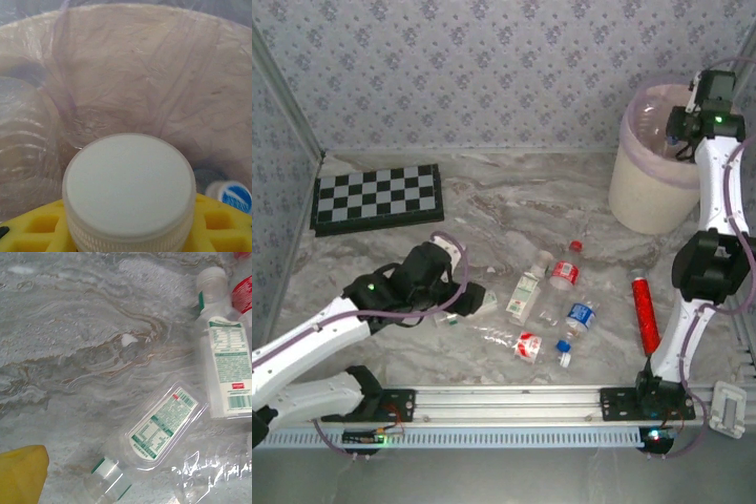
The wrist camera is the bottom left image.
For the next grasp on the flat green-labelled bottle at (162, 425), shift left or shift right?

Right!

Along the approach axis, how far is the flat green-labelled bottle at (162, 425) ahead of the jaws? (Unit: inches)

The flat green-labelled bottle at (162, 425) is 3.6 inches ahead.

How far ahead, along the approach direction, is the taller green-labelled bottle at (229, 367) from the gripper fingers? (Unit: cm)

It's 13.9 centimeters.

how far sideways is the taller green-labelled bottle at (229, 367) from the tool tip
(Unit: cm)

For the taller green-labelled bottle at (229, 367): 8.7 centimeters right.

